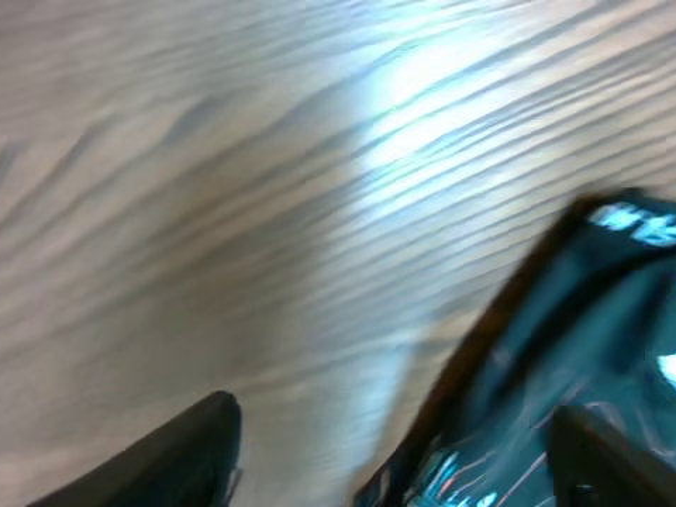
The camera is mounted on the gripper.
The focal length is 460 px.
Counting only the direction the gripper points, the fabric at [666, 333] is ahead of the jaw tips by 8.9 cm.
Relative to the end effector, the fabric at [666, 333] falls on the right.
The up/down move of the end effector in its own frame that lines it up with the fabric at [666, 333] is 4.3 cm down.
